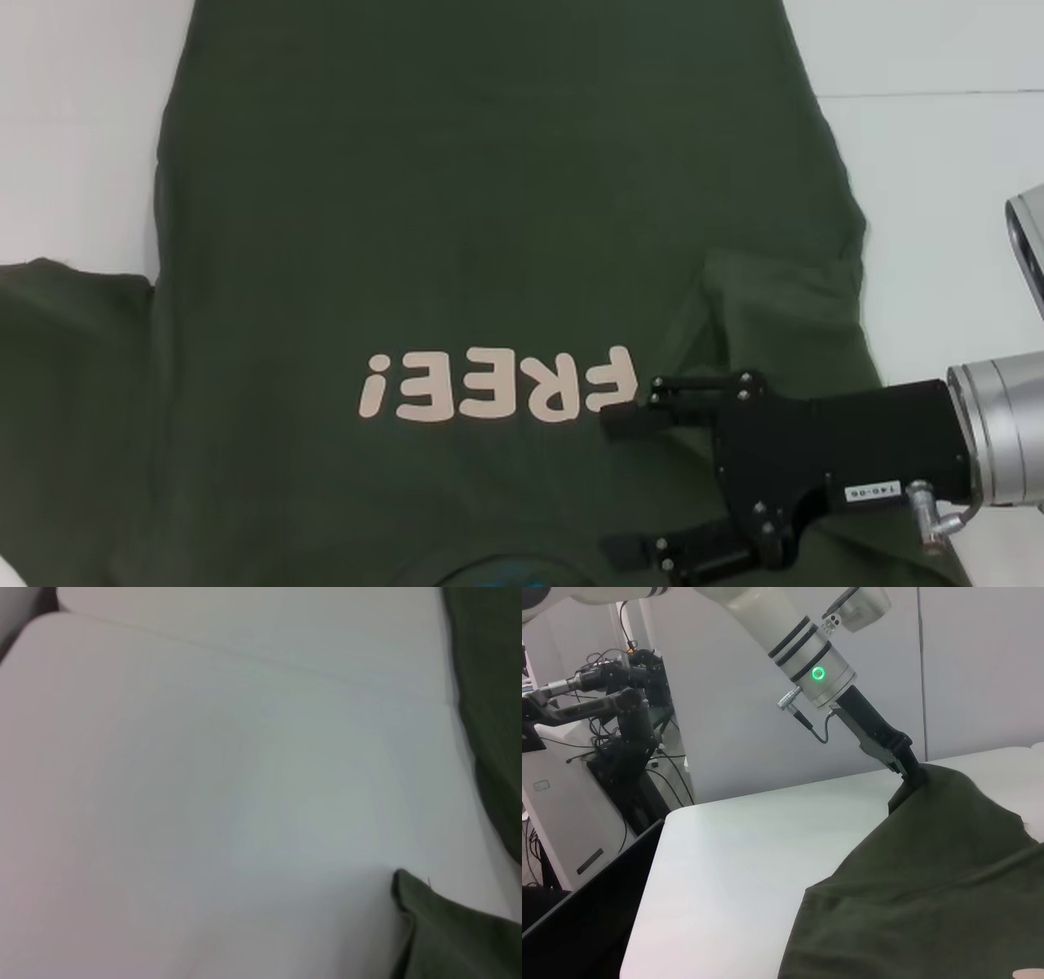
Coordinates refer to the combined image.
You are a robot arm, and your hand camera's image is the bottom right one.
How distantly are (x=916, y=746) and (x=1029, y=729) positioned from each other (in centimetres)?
19.2

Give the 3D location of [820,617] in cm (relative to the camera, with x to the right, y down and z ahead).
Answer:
(5.0, -25.3, 74.8)

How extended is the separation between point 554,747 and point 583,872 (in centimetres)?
45.1

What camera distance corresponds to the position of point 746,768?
0.833 m

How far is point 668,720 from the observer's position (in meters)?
1.949

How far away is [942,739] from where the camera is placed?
840 millimetres

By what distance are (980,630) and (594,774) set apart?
4.686 ft

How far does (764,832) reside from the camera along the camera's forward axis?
65.8 cm

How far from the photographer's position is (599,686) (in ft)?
5.023

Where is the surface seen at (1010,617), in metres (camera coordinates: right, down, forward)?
(0.346, -0.261, 0.776)

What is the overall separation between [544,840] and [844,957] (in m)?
1.548

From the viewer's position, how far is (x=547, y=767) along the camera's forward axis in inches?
66.11

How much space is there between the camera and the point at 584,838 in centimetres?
176.4

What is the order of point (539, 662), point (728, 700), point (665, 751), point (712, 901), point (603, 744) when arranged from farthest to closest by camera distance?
point (539, 662)
point (665, 751)
point (603, 744)
point (728, 700)
point (712, 901)

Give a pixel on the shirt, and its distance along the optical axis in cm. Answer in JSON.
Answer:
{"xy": [929, 872], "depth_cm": 49.6}

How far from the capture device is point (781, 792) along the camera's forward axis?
791mm

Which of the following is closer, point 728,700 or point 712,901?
point 712,901

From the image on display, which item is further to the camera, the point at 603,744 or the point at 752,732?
the point at 603,744
